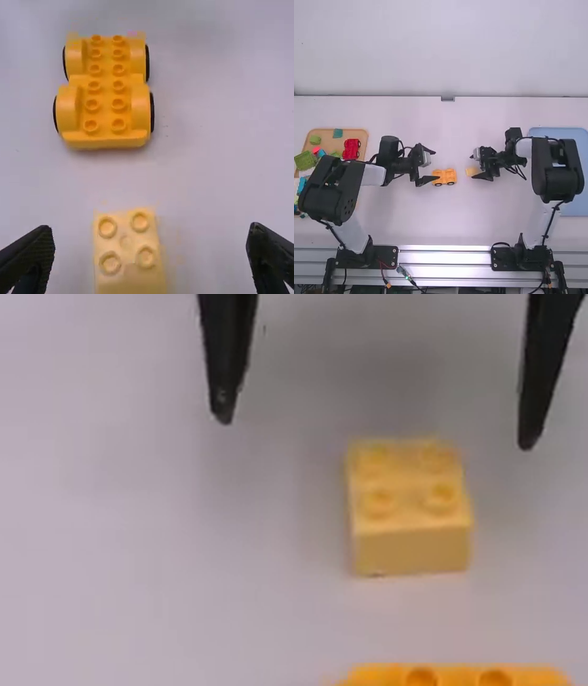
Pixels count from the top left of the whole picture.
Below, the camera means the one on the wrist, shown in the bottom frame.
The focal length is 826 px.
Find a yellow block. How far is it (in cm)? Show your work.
Location: (407, 512)
Endpoints: (348, 510), (471, 502)
Apparent size = sqrt((471 - 348)**2 + (510 - 502)**2) = 123 px
True size ~ 3.4 cm
Depth = focal length * true size / apparent size = 826 * 3.4 / 123 = 22.8 cm
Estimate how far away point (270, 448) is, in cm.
27.3
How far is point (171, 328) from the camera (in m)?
0.327
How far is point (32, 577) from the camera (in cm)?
24.2
